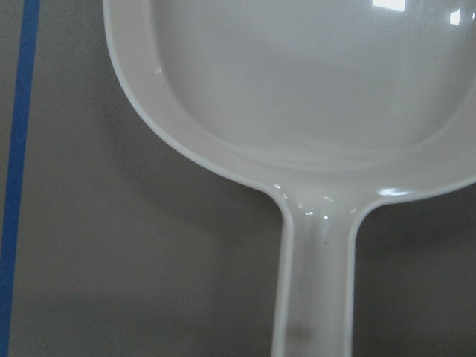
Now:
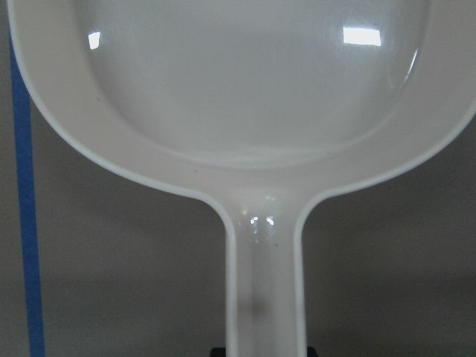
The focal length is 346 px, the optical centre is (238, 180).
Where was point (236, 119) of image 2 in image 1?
[231, 74]
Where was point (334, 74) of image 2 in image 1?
[333, 40]
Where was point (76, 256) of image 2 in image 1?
[57, 200]
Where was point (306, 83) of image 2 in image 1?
[304, 46]
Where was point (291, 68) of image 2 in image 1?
[290, 30]
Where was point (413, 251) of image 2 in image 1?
[403, 233]
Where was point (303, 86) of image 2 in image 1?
[301, 49]
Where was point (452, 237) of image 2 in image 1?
[446, 223]
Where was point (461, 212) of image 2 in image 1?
[457, 197]
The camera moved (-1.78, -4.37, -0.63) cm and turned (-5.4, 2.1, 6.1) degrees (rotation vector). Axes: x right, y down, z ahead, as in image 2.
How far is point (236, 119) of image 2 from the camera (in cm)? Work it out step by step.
Same point in image 1: (231, 74)
Lens distortion: small
Without the rotation = (231, 74) rotated by (5.4, -2.1, -6.1) degrees = (204, 39)
Disparity in y = 39 − 119 = -80 px
Pixels from centre = 39 − 180 = -141 px
Depth = (focal length × move down − pixels from centre × move ahead) / disparity = (346 × (-4.37) − (-141) × (-0.63)) / (-80) = (-1512.02 − 88.83) / (-80) = -1600.85 / (-80) = 20.0 cm
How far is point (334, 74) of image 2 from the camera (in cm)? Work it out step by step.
Same point in image 1: (333, 40)
Lens distortion: small
Without the rotation = (333, 40) rotated by (5.4, -2.1, -6.1) degrees = (306, -7)
Disparity in y = -7 − 74 = -81 px
Pixels from centre = -7 − 180 = -187 px
Depth = (focal length × move down − pixels from centre × move ahead) / disparity = (346 × (-4.37) − (-187) × (-0.63)) / (-81) = (-1512.02 − 117.81) / (-81) = -1629.83 / (-81) = 20.1 cm
